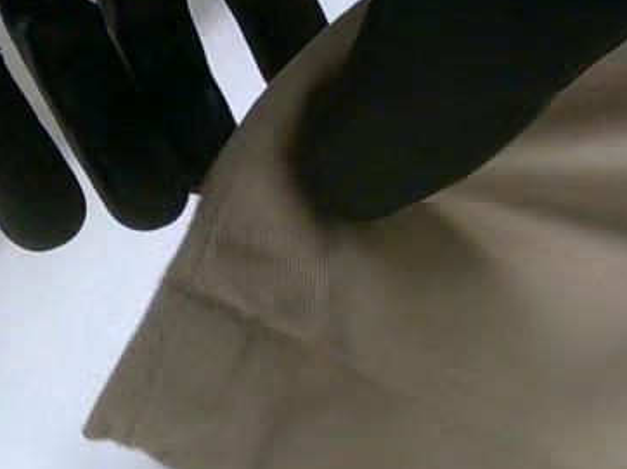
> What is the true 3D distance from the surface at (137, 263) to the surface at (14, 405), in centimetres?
11.2 cm
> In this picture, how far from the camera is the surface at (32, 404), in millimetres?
355 mm
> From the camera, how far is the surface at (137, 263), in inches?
16.5 in
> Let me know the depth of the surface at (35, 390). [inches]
14.3 in
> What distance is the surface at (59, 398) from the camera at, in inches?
13.7 in
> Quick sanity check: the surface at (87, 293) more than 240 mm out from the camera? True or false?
true
